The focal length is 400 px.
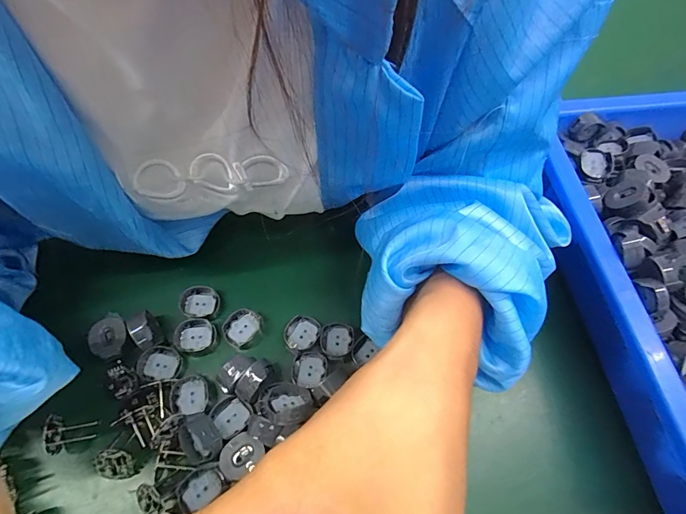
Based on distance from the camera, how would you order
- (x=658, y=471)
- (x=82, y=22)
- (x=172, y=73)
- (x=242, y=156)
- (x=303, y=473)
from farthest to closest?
(x=658, y=471) > (x=242, y=156) > (x=172, y=73) > (x=82, y=22) > (x=303, y=473)

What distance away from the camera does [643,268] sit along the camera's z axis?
24.6cm

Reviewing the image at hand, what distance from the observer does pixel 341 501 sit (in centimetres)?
10.9

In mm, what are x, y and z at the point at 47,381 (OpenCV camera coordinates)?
(-137, 58, 199)

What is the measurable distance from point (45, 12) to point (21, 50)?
19 mm

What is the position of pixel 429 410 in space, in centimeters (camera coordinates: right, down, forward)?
(2.7, 4.8, 12.2)

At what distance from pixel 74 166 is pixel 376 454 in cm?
19.3

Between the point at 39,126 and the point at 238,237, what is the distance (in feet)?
0.583

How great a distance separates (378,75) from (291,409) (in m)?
0.209

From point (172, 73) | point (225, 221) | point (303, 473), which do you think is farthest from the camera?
point (225, 221)

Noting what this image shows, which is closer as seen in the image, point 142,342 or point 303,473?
point 303,473

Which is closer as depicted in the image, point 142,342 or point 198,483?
point 198,483

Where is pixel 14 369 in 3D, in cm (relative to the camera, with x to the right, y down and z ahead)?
(-14.3, 4.9, 18.7)

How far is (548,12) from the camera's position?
6.43 inches

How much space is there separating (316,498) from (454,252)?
0.100m

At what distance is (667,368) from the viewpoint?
21.6 centimetres

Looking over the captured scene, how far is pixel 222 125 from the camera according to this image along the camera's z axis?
0.206m

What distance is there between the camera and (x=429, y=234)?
0.572ft

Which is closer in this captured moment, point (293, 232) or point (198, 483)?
point (198, 483)

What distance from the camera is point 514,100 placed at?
192 mm

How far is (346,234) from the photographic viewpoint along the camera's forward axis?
35.7 cm

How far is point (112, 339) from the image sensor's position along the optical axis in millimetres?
300
